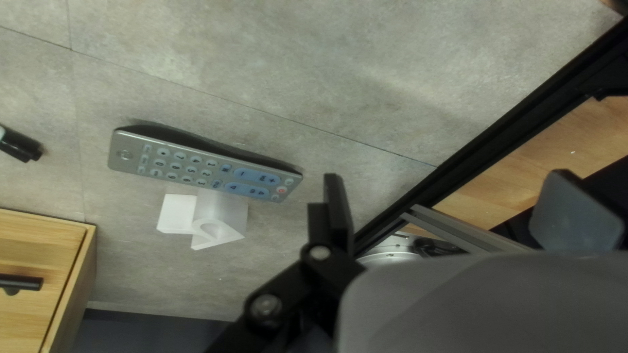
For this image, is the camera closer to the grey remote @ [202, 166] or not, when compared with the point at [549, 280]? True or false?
False.
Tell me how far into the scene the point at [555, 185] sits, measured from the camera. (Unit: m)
0.143 m.
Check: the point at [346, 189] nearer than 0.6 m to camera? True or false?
True.
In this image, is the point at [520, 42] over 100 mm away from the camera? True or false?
True.
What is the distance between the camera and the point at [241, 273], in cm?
54.3 cm.
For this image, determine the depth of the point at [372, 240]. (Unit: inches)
17.4 in.
